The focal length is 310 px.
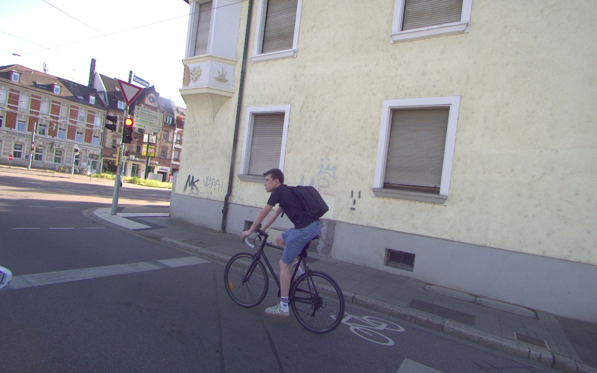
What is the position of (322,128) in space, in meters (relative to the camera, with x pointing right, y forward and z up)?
(0.57, 7.54, 1.58)

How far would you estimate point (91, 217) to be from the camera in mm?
9482

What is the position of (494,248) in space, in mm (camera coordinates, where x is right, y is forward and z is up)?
(3555, 5600, -950)

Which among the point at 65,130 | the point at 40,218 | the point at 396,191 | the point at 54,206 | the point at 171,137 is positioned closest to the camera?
the point at 396,191

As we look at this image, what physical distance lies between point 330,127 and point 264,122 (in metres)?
2.23

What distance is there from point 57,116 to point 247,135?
181 feet

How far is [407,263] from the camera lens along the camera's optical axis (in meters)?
8.89

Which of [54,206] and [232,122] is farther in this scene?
[54,206]

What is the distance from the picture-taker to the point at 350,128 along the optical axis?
23.6 feet

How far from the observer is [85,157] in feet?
172

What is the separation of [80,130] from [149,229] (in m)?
54.9

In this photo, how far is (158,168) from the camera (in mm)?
63865

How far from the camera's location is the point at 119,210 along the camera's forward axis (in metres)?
11.3

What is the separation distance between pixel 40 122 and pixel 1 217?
52.1 m

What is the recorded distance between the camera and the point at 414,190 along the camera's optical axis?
656 cm

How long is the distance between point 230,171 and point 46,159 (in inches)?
2125

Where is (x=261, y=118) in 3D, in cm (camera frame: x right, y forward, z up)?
(-111, 885, 212)

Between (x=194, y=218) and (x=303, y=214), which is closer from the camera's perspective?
(x=303, y=214)

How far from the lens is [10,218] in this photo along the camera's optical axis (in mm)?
7467

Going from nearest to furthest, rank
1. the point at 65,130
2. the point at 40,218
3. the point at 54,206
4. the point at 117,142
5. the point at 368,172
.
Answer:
the point at 368,172, the point at 40,218, the point at 54,206, the point at 65,130, the point at 117,142

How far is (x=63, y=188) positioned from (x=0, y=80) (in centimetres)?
4052

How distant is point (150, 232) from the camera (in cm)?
815
